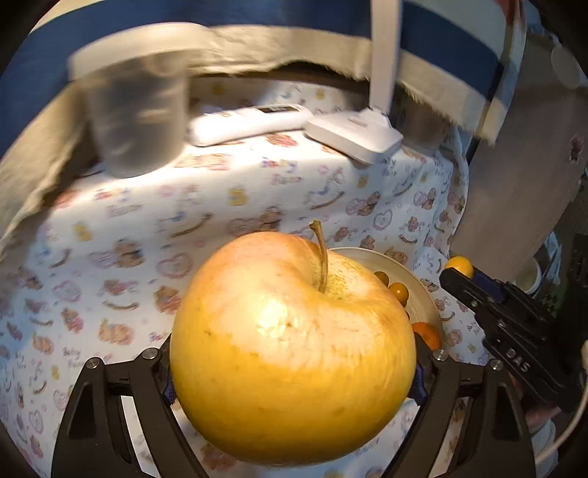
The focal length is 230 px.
Measured from the camera, pixel <382, 264> sits behind the apple at <292, 353> by 22.6 cm.
The estimated distance from the apple at <292, 353> to pixel <343, 70> is 28.5 cm.
Weighing pixel <225, 120> against pixel <343, 70> for camera distance, the nearer is pixel <225, 120>.
